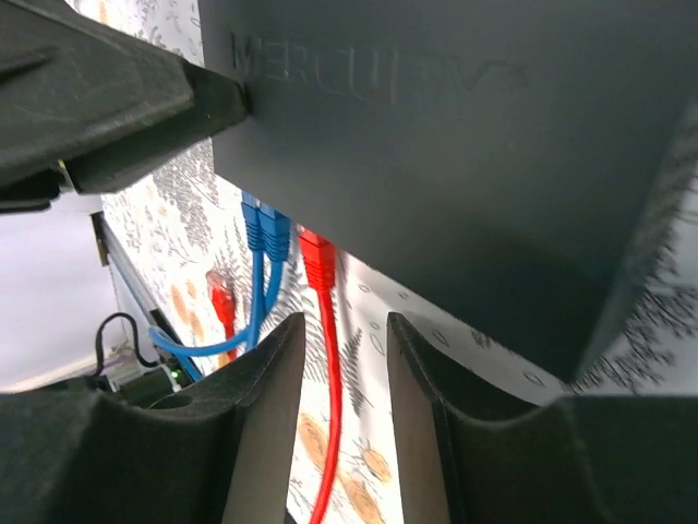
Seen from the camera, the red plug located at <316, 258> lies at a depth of 16.1 centimeters.
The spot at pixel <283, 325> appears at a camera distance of 12.8 centimeters.
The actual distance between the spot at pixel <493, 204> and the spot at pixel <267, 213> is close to 11.2 centimeters.
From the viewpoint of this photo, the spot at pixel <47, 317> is 63.7 centimeters away.
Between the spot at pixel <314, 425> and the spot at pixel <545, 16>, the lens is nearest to the spot at pixel <545, 16>.
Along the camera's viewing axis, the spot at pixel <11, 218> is 53.2 centimeters out.
